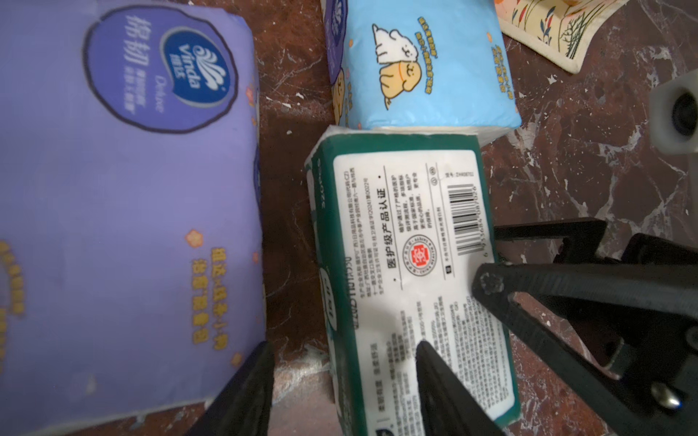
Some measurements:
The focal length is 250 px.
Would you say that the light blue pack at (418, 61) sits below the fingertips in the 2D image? no
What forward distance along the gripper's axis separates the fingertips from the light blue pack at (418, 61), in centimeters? 7.7 centimeters
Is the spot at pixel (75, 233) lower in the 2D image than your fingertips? no
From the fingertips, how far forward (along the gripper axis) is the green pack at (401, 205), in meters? 0.037 meters
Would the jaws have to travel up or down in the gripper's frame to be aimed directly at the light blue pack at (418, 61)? up
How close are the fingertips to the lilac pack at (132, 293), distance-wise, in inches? 3.0 inches
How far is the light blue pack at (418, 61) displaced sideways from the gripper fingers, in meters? 0.035 meters to the right
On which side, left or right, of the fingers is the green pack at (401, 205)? right
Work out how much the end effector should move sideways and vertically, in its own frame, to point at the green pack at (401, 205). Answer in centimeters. 2.4 centimeters to the right, 4.3 centimeters up
